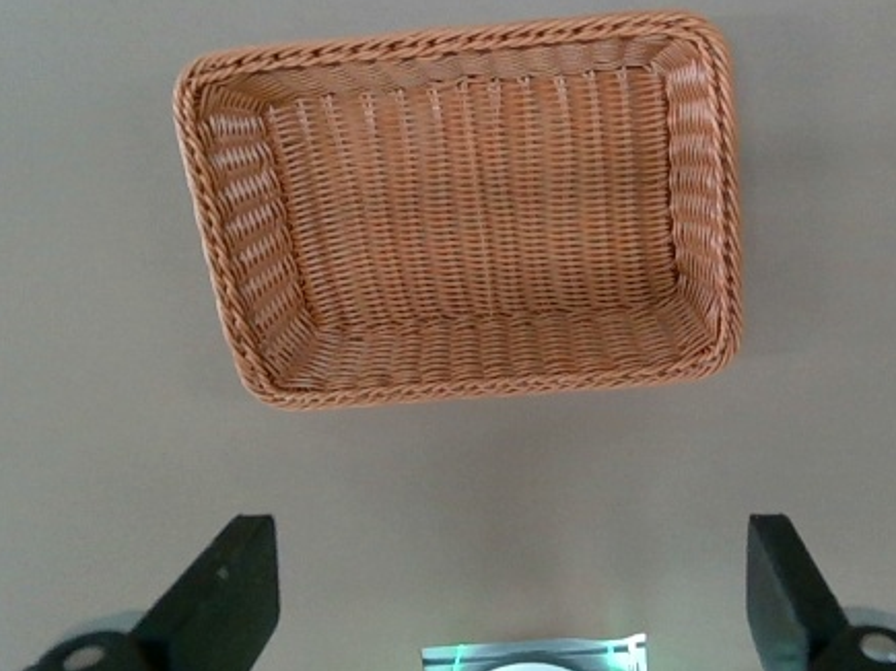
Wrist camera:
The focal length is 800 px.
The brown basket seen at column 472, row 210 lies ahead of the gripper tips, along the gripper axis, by 405 mm.
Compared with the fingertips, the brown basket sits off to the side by 55 mm to the left.
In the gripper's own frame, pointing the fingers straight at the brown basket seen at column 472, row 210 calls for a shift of 55 mm to the left and 41 mm up.
